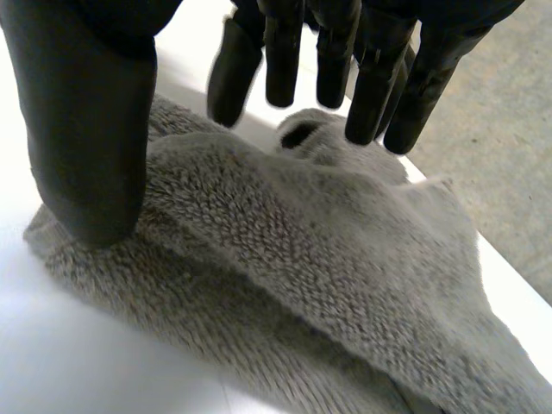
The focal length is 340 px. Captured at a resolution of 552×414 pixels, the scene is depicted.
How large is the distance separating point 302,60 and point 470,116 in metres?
0.361

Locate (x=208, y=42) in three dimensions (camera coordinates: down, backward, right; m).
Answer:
(-0.257, -0.538, -0.103)

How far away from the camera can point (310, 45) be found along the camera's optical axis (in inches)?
28.99

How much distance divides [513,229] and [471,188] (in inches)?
3.64

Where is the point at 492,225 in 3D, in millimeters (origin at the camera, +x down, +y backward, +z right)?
(34, -541, 352)

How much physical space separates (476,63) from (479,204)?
25.4cm

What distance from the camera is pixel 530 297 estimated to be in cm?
45.7

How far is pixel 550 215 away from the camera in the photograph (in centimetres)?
48.6

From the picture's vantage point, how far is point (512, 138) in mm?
537

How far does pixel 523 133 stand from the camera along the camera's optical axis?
0.526 metres

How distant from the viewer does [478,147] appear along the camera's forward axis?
1.885 feet

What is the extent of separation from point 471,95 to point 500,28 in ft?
0.385

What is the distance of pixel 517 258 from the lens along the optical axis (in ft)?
1.670

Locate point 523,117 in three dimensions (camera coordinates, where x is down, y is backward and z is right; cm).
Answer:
(-13.6, -52.9, 39.5)

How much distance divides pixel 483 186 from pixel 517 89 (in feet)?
0.536

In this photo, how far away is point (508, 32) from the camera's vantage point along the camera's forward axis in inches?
22.19

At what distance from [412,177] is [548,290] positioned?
250mm

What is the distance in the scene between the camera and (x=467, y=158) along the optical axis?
0.585 meters
